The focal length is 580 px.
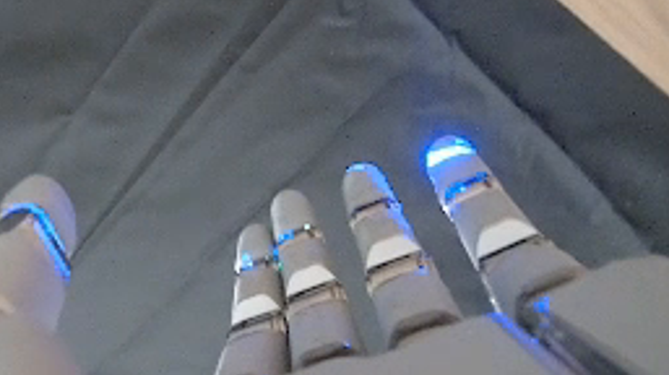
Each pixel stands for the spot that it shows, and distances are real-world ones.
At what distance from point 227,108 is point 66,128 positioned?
16.5 centimetres

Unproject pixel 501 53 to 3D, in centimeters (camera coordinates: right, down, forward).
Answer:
(12.9, -10.0, 52.6)

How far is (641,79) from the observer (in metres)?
0.53

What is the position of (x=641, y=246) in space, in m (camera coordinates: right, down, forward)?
(0.239, 0.046, 0.538)

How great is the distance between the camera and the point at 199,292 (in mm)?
542

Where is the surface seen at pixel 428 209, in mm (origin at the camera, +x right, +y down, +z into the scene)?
(75, 19, 535)

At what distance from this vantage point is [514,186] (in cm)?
53.4

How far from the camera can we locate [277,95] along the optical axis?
0.53m

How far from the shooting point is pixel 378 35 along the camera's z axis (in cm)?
52.4

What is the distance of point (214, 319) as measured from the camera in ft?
1.79

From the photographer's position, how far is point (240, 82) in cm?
52.7

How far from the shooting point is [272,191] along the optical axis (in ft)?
1.75

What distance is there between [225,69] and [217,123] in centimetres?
4.6

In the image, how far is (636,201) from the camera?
53.6cm

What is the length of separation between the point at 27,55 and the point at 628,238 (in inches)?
21.97

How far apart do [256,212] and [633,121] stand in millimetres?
312
